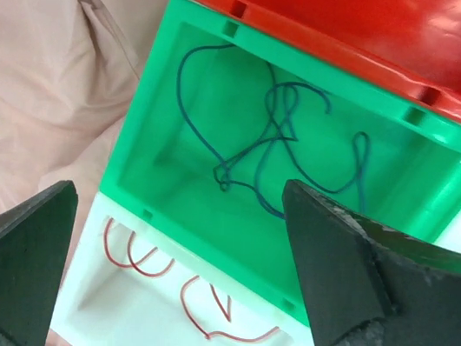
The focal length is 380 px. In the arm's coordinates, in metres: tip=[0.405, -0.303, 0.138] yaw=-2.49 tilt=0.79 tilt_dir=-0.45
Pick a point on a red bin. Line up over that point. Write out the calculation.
Red bin: at (411, 4)
Going straight down, the gripper lands at: (255, 133)
Offset right in the picture ≈ 0.087 m
Offset up in the picture ≈ 0.079 m
Picture right, in the arm's axes = (cos(yaw), sin(yaw)) = (cos(-2.49), sin(-2.49)) = (-0.795, -0.606)
Picture up, in the arm's axes = (-sin(yaw), cos(yaw)) = (0.606, -0.795)
Move = offset right · picture right + offset up · picture up = 0.087 · (-0.795, -0.606) + 0.079 · (0.606, -0.795) = (-0.021, -0.116) m
Target = tip + move = (0.405, -0.303) + (-0.021, -0.116) = (0.384, -0.419) m
Length of the move = √((-0.021)² + (-0.116)²) = 0.118 m
Lined up already (within 0.02 m)? 0.118 ≥ 0.02, so no
